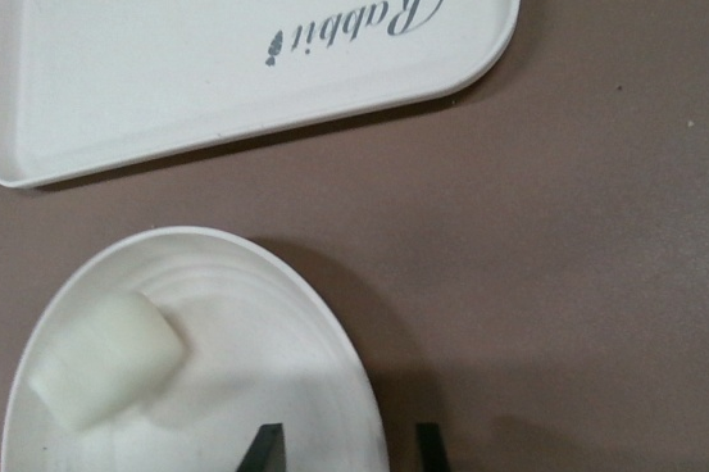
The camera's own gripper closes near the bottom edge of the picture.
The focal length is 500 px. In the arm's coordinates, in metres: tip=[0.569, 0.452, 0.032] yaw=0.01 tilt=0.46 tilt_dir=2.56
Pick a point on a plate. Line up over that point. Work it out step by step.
Plate: at (271, 355)
Spot straight below the gripper: (368, 440)
Error right in the picture ~ -0.045 m
Error up in the picture ~ 0.029 m
Picture right, in the arm's axes = (cos(yaw), sin(yaw)) = (cos(0.01), sin(0.01)) = (1.000, 0.010)
Picture up, in the arm's axes = (-sin(yaw), cos(yaw)) = (-0.010, 1.000)
Move = error right * picture right + error up * picture up = -0.045 * (1.000, 0.010) + 0.029 * (-0.010, 1.000) = (-0.045, 0.029) m
New position = tip + move = (0.569, 0.452) + (-0.045, 0.029) = (0.524, 0.481) m
Distance to move = sqrt((-0.045)**2 + 0.029**2) = 0.054 m
Lined up already (within 0.02 m)? 0.054 >= 0.02, so no
